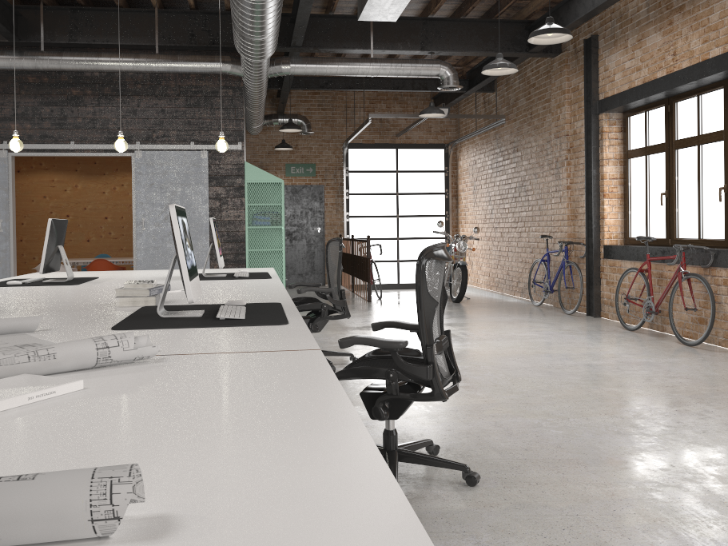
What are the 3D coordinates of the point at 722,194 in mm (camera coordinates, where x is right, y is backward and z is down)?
(3547, -7028, -777)

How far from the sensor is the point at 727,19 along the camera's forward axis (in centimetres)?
643

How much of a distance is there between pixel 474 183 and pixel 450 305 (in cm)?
397

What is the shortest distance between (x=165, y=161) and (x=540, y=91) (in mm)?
5601

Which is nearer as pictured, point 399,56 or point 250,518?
point 250,518

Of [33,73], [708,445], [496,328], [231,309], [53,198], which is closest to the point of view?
[231,309]

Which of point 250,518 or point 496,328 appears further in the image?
point 496,328

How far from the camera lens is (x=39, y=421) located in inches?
55.5

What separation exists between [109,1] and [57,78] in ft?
4.10

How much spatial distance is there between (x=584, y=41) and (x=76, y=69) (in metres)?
6.40

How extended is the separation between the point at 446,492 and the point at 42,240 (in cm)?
1280

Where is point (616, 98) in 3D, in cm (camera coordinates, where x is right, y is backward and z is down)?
(301, -841, -208)

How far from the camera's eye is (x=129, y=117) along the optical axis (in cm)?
922

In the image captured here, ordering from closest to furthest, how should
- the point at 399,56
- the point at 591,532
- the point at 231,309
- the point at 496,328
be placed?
the point at 591,532, the point at 231,309, the point at 496,328, the point at 399,56

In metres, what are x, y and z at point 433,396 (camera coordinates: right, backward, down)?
(0.29, -3.01, 0.52)

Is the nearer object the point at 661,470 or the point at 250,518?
the point at 250,518

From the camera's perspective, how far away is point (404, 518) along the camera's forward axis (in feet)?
3.04

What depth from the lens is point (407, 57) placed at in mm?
12518

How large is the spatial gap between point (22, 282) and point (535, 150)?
790 cm

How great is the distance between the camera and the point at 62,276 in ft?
20.4

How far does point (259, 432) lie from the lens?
4.34 feet

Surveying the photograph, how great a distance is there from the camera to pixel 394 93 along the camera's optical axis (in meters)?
14.8

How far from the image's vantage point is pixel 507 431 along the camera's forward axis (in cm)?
404
